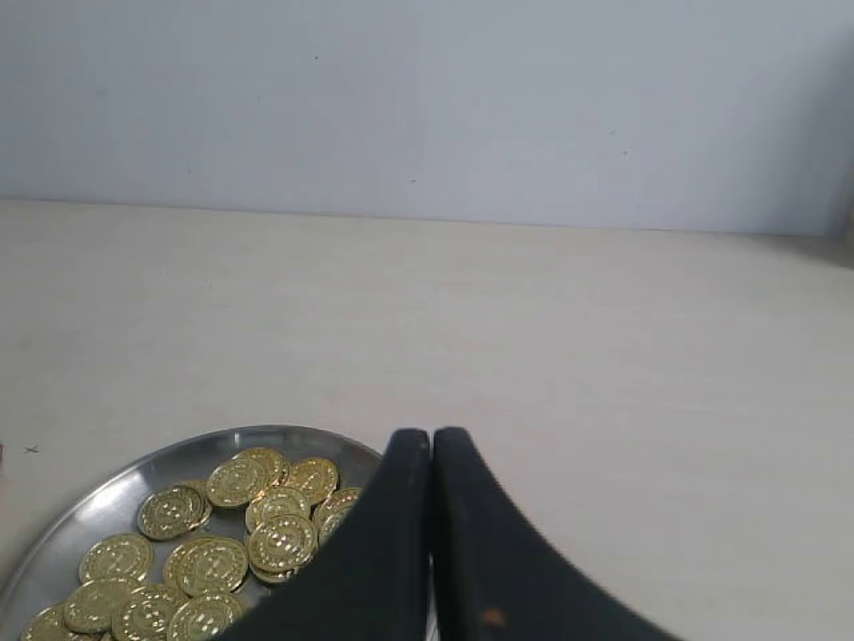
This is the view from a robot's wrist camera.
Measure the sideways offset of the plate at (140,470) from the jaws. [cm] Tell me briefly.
Around 15.9 cm left.
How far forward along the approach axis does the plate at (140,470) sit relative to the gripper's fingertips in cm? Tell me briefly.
22.0 cm more.
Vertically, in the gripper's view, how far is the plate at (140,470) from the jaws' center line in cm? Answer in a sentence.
Offset is 15.5 cm down.
